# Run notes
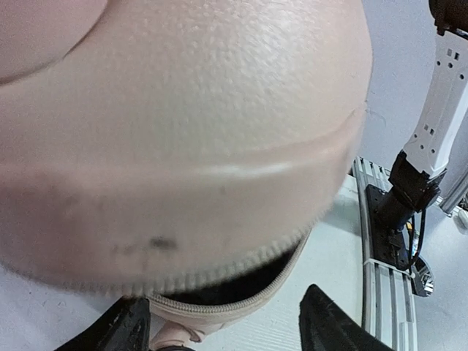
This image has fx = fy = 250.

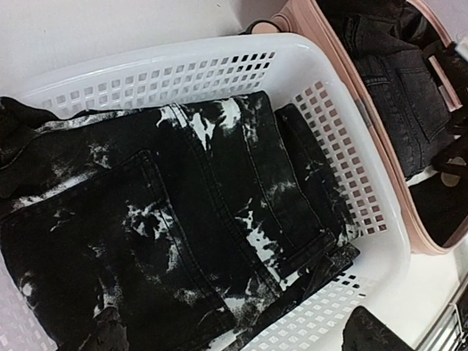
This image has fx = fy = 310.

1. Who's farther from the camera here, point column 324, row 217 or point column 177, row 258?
point column 324, row 217
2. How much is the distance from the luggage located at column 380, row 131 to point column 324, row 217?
100 mm
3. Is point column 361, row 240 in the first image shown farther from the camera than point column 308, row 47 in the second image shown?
yes
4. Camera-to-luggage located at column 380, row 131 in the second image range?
271 mm
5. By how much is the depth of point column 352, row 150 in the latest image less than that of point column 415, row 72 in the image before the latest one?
118 mm
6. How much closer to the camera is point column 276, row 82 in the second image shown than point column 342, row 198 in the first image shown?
142 mm
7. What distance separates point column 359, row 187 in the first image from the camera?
478 mm
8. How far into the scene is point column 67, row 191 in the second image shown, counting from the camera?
201 mm
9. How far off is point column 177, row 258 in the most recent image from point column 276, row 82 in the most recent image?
198 mm
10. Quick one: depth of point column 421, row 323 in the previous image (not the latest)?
235 mm
